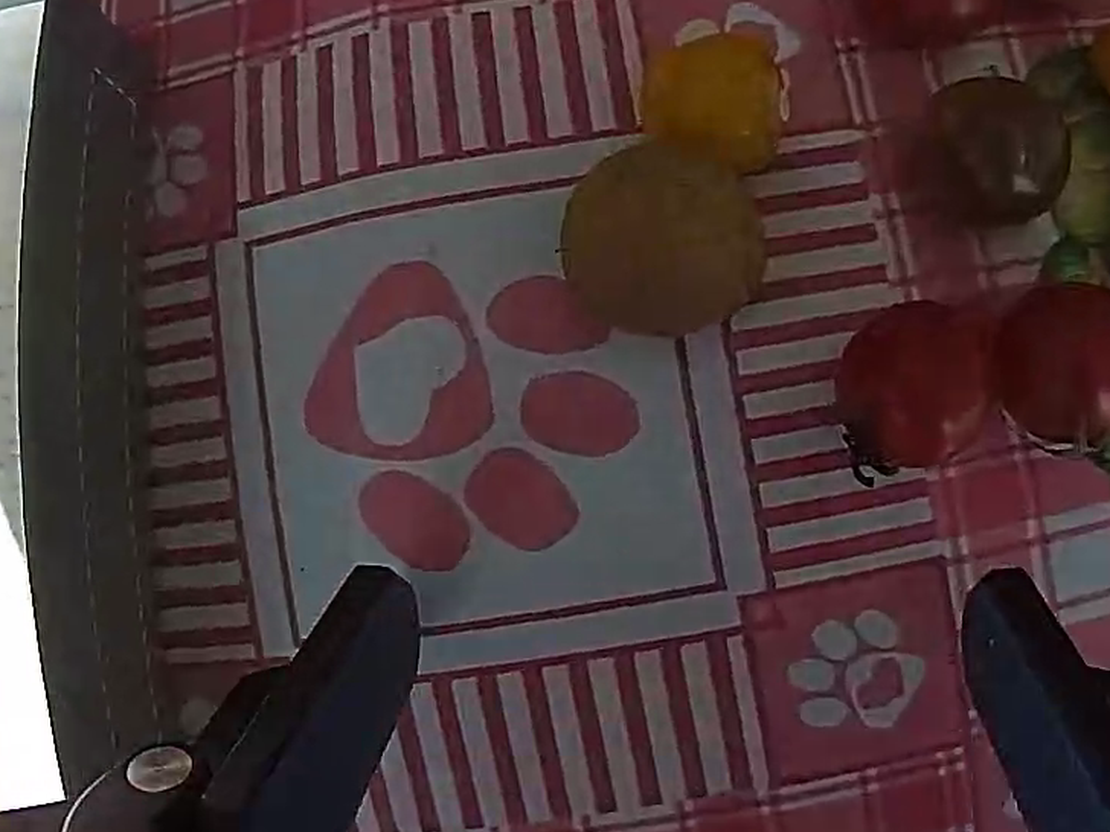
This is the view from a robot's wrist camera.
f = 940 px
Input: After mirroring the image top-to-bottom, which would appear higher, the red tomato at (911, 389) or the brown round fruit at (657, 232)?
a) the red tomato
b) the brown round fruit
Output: a)
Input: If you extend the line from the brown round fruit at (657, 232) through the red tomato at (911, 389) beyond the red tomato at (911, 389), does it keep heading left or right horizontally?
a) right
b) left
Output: a)
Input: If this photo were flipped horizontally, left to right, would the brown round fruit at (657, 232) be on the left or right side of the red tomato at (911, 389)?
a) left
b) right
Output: b)
